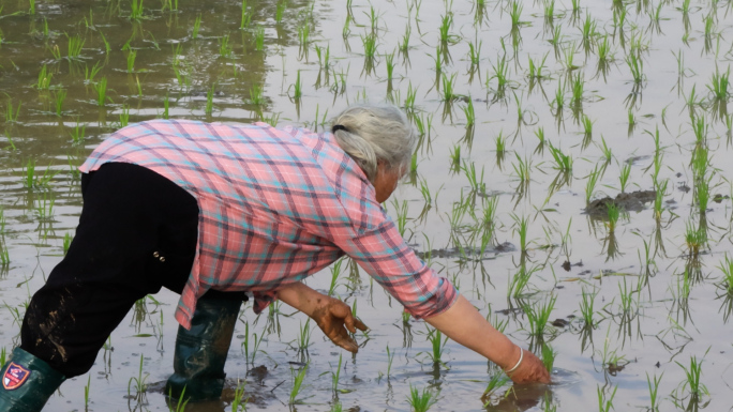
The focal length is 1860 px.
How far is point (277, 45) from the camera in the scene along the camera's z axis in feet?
39.6

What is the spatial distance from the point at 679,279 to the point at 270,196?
2.96m

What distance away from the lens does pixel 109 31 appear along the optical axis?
1220 cm

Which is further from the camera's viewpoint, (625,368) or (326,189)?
(625,368)

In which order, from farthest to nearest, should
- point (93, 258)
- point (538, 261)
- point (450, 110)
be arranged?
point (450, 110)
point (538, 261)
point (93, 258)

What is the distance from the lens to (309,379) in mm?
5851

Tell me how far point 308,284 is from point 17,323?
4.01 ft

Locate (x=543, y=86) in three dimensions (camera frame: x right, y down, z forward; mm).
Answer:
(1027, -695, 10781)

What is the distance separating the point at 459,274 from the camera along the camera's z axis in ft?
23.1

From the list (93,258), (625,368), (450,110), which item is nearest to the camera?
(93,258)

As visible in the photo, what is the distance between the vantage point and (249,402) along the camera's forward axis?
5.57m

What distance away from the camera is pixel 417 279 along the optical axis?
447 centimetres

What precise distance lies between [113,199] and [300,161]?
47 centimetres

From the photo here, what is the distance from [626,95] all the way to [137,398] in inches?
217

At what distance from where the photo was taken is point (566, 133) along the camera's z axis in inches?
375

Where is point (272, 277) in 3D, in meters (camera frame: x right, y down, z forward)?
(-0.24, 0.18, 4.75)

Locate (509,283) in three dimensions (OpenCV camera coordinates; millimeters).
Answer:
(530, 286, 6893)

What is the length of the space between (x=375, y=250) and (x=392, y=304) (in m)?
2.34

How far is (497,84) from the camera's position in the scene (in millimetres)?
10752

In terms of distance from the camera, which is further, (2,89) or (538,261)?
(2,89)

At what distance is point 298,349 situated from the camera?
6.13 metres

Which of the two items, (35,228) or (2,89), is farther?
(2,89)

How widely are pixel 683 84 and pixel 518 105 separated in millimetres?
1386
